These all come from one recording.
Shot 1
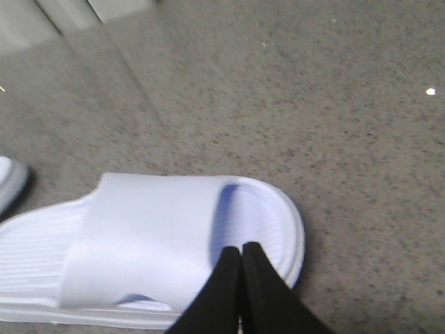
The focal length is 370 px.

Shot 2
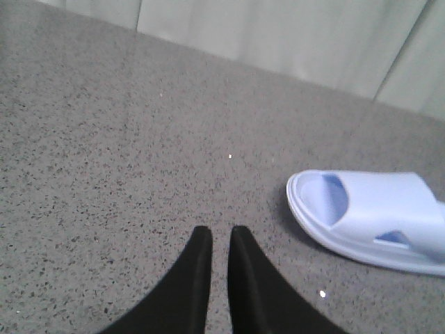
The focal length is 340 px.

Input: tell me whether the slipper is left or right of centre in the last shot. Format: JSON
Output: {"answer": "right"}
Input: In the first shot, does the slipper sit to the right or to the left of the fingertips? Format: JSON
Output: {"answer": "left"}
